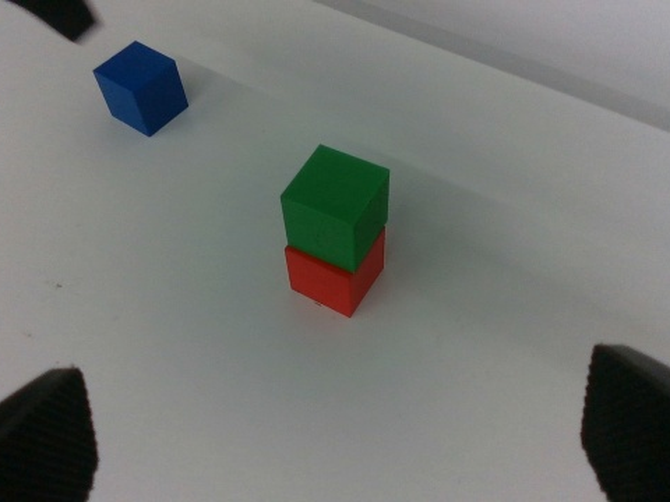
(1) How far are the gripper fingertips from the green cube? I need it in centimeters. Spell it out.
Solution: Twenty-six centimetres.
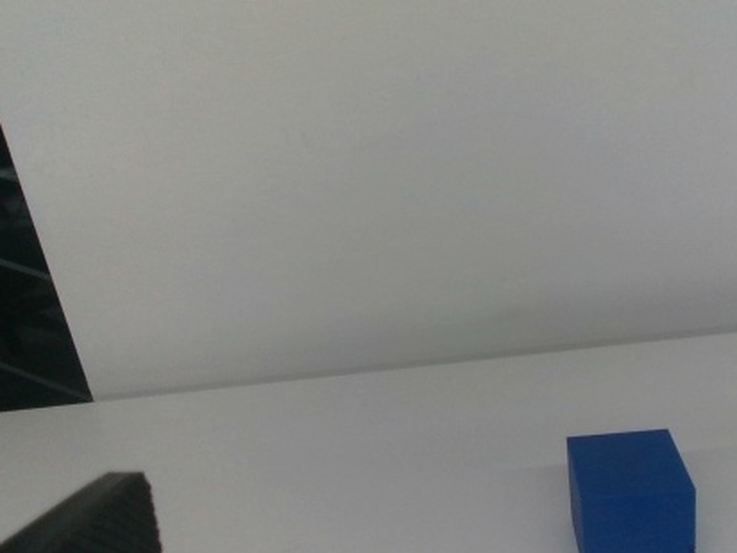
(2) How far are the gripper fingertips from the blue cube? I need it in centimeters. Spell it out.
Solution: Twenty-six centimetres.
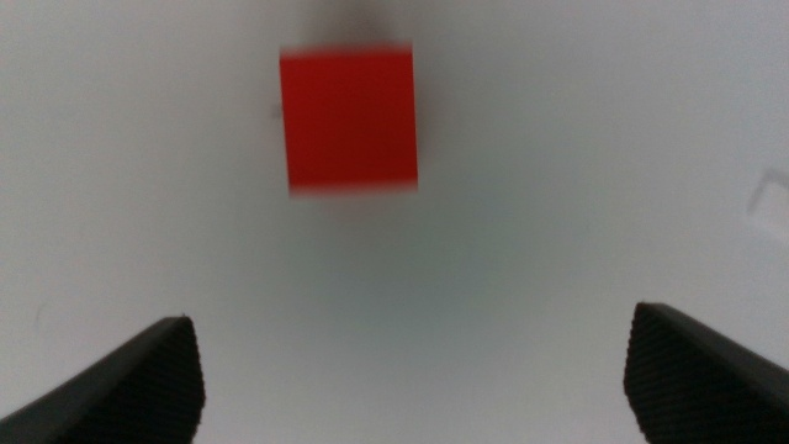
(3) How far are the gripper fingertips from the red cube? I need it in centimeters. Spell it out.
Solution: Eleven centimetres.
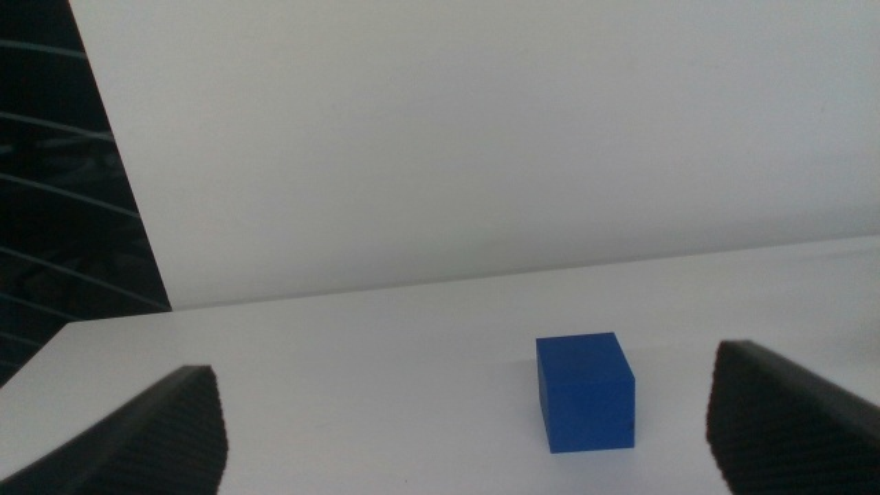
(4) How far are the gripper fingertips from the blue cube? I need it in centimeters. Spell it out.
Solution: Twenty-five centimetres.
